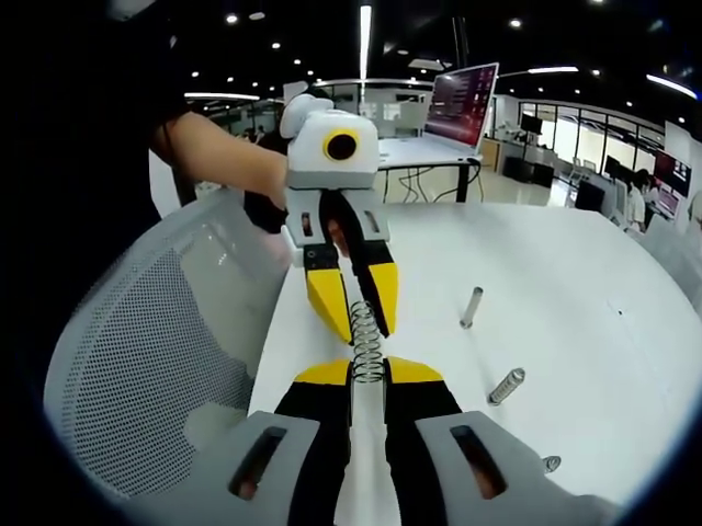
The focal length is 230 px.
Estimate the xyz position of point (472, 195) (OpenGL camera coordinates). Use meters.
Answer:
(1.628, 0.915, -3.023)

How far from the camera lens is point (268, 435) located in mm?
49

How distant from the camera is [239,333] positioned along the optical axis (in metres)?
0.245

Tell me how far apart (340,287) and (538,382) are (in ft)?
0.800

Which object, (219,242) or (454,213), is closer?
(219,242)

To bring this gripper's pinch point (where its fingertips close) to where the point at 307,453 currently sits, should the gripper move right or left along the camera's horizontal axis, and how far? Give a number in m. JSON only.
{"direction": "left", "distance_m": 0.017}

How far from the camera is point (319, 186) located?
0.189m

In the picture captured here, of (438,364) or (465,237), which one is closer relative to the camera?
(438,364)

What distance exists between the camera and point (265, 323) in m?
0.290

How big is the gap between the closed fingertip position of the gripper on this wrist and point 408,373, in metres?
0.042

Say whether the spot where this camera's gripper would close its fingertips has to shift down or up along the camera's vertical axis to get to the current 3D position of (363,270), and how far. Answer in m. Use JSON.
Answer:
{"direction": "up", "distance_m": 0.053}

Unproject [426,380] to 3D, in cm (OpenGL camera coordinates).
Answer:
(2.6, -4.9, -8.1)

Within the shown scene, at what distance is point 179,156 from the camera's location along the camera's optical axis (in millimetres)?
244

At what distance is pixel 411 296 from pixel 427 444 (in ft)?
0.904

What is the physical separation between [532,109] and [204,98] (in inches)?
318.25

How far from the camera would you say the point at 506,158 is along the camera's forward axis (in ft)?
12.323

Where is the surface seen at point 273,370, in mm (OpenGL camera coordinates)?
(-95, -124, -222)

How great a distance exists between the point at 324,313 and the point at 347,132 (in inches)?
5.13

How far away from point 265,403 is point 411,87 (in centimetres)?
611.6

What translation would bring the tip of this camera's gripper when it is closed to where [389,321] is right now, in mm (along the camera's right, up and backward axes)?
(16, 20, -23)

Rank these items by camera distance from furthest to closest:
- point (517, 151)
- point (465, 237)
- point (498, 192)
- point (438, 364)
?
point (517, 151) → point (498, 192) → point (465, 237) → point (438, 364)

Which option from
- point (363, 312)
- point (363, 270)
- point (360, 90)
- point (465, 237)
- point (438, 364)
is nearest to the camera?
point (363, 312)

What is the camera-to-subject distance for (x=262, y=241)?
35.2 centimetres

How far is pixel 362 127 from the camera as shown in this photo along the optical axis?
156 millimetres

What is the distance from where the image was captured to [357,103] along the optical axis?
4.741 meters

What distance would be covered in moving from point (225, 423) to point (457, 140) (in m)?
0.697
